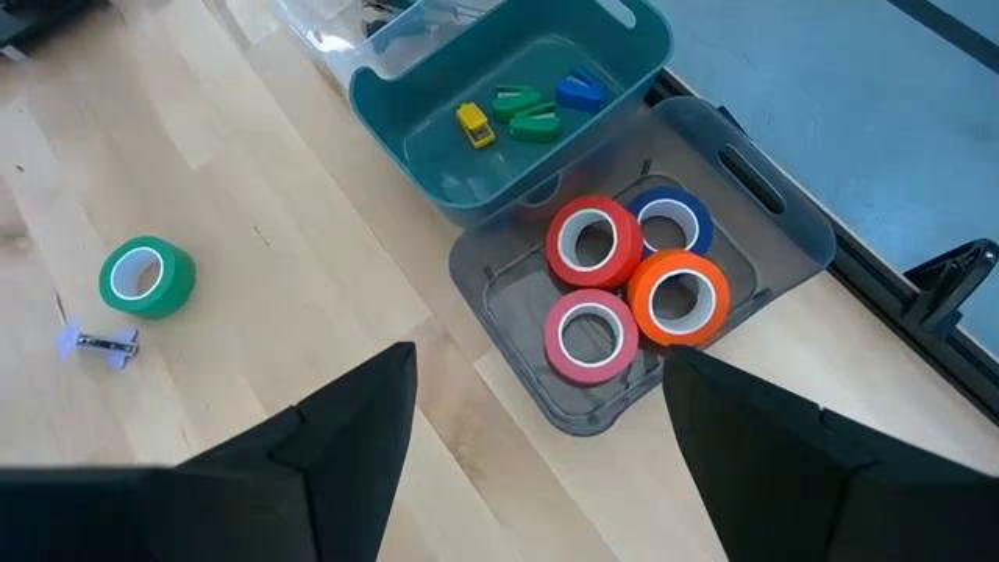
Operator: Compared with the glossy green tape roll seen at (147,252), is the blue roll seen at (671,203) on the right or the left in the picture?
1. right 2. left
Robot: 1
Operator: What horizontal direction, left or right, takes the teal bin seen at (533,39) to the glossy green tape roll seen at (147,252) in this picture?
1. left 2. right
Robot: 1
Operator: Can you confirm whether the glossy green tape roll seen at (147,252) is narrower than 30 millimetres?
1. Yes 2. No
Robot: 2
